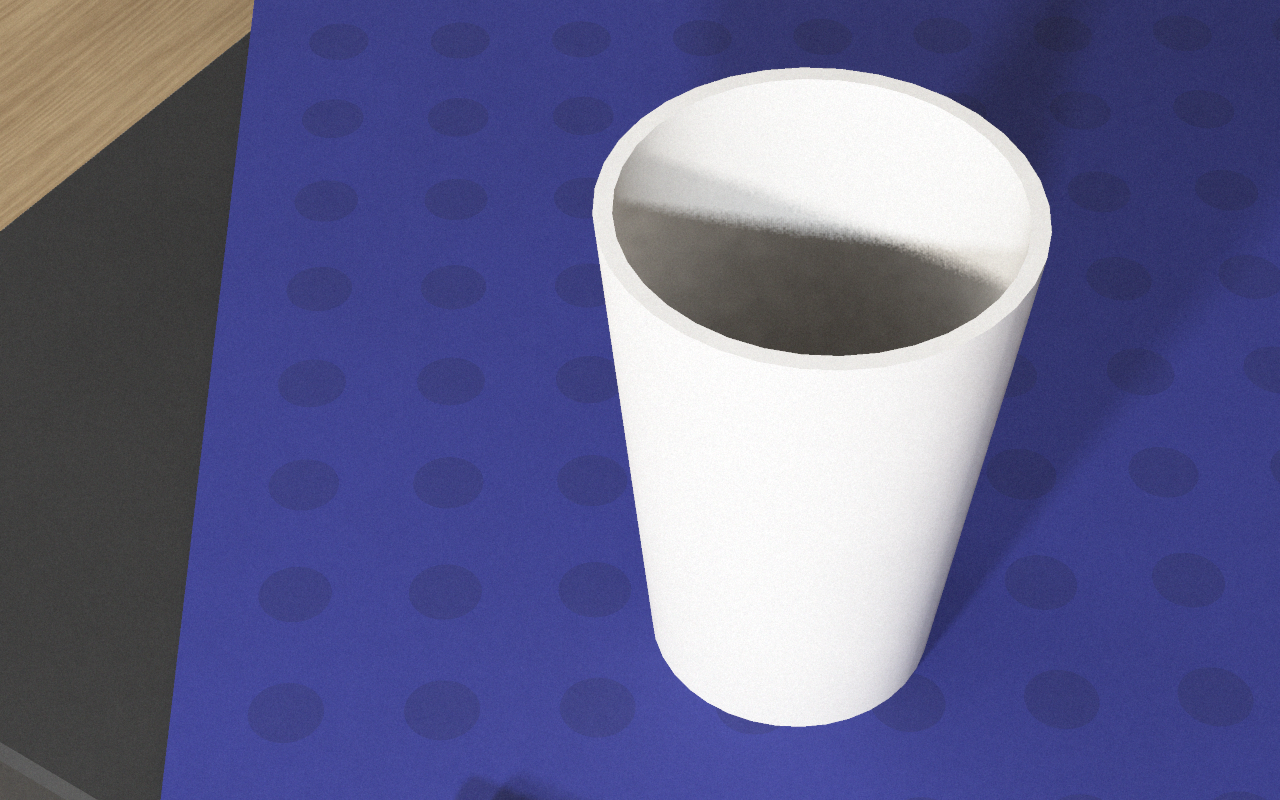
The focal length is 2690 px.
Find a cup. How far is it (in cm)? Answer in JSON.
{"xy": [800, 452], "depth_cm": 40.0}
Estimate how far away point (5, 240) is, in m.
0.548
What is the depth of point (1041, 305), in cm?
53.6
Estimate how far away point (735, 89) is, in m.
0.430
